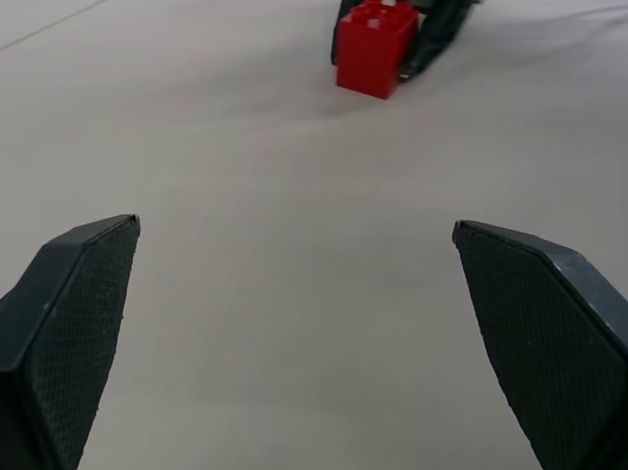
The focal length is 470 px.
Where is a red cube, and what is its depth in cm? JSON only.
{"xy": [375, 31], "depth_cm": 24.0}
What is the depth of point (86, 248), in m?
0.075
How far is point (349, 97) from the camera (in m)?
0.257
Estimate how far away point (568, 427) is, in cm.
6.6
